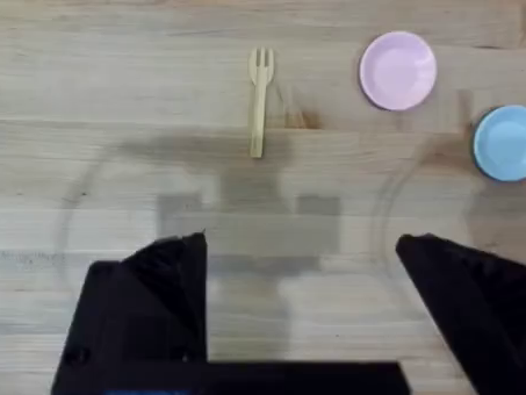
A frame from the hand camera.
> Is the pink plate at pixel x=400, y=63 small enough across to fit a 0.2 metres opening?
Yes
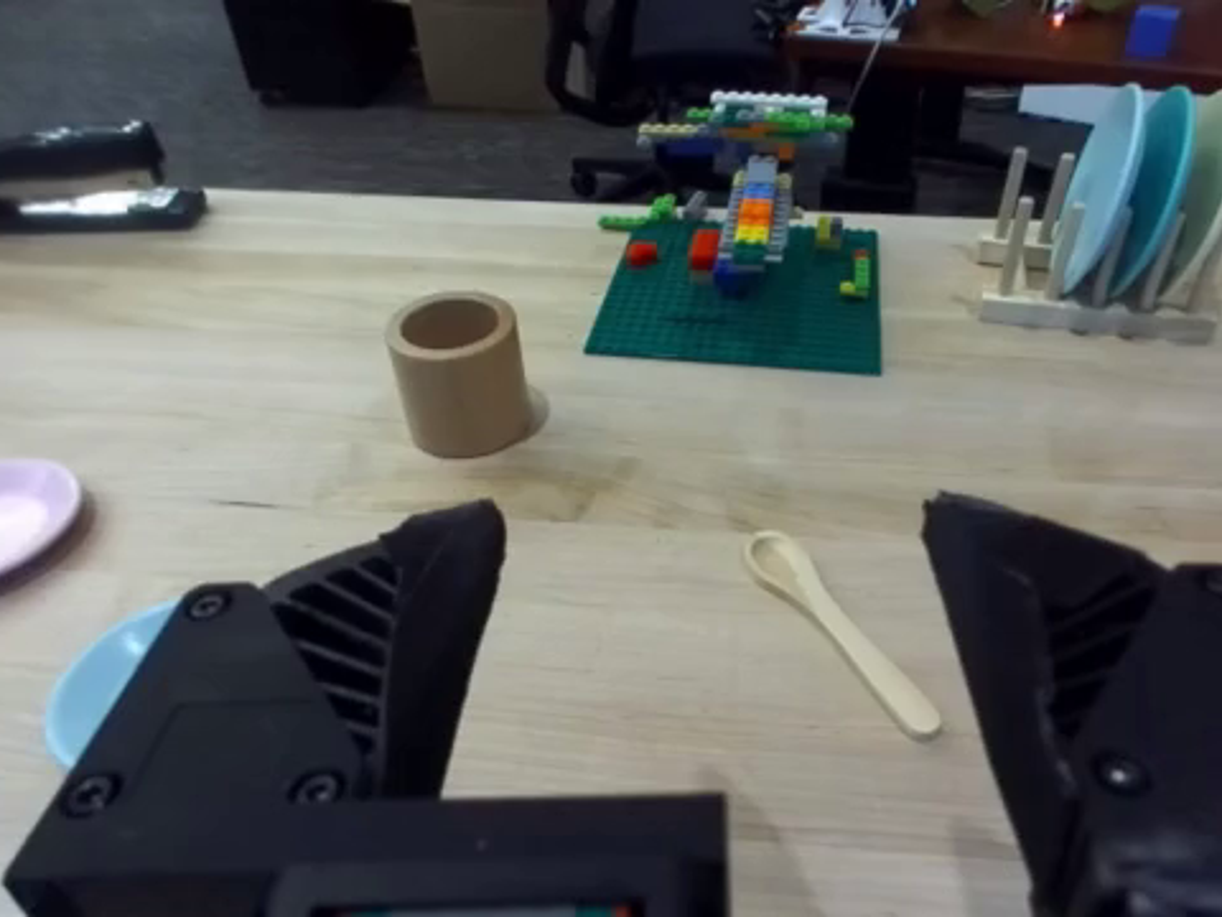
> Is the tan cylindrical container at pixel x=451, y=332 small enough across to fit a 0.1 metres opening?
Yes
